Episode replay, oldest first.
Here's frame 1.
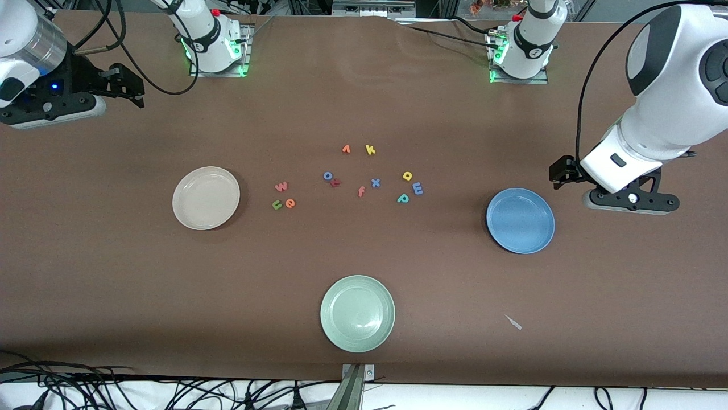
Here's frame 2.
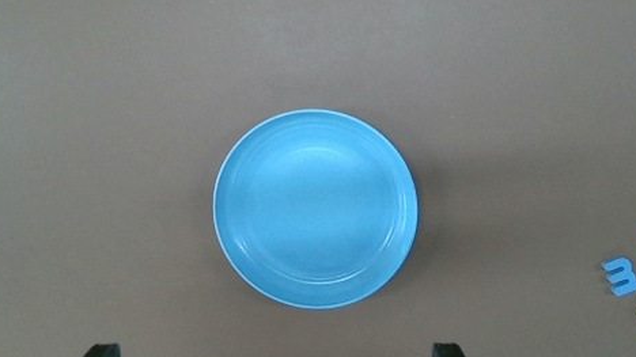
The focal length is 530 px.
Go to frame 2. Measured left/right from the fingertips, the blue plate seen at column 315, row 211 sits fourteen millimetres right.
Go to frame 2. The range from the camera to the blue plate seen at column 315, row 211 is five hundred twenty-six millimetres.
